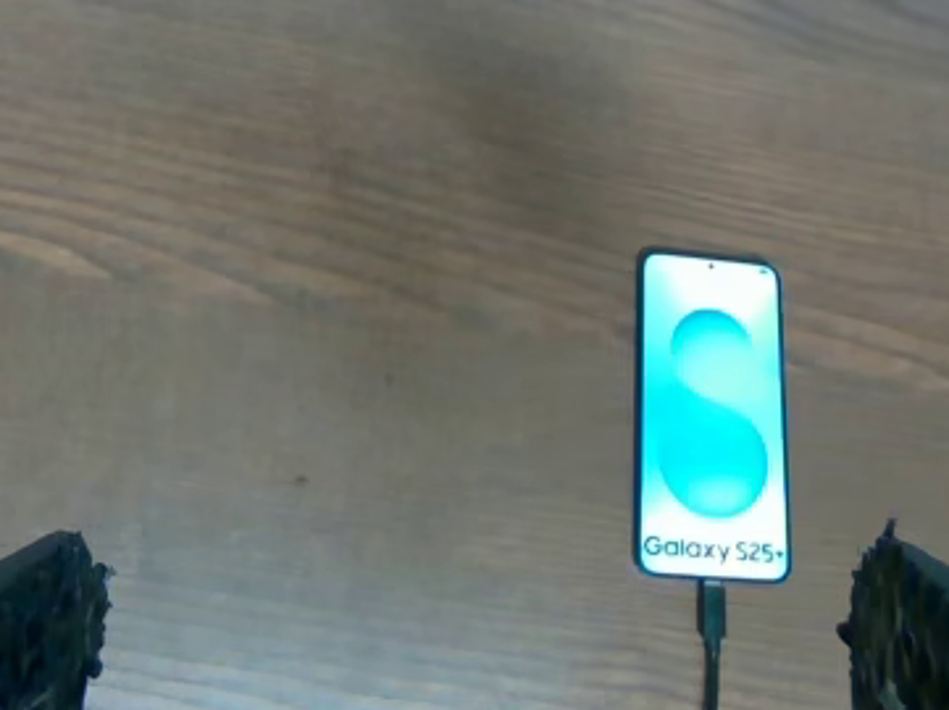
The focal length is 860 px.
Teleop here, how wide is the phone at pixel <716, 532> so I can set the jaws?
Looks like 0.076 m.

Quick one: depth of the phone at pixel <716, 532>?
Close to 0.399 m.

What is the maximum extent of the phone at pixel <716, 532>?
Estimated 0.156 m.

